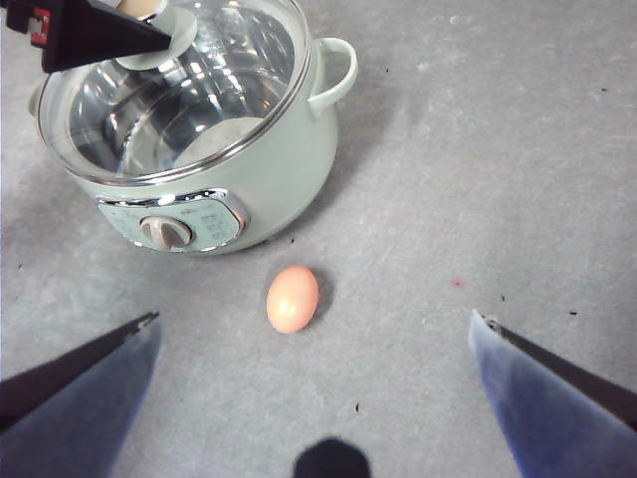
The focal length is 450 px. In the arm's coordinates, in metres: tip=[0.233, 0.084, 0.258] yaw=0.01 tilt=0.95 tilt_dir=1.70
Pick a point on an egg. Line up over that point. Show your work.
Egg: pixel (294, 300)
Going straight down, the gripper lands at: (377, 444)
Offset right in the picture ≈ -0.059 m
Offset up in the picture ≈ 0.103 m
Picture right, in the arm's axes = (cos(yaw), sin(yaw)) = (cos(0.01), sin(0.01)) = (1.000, 0.010)
Picture up, in the arm's axes = (-sin(yaw), cos(yaw)) = (-0.010, 1.000)
Move = offset right * picture right + offset up * picture up = -0.059 * (1.000, 0.010) + 0.103 * (-0.010, 1.000) = (-0.060, 0.102) m
New position = tip + move = (0.233, 0.084) + (-0.060, 0.102) = (0.173, 0.186) m
Distance to move = sqrt((-0.060)^2 + 0.102^2) = 0.118 m
Lined up already (within 0.02 m)? 0.118 >= 0.02, so no
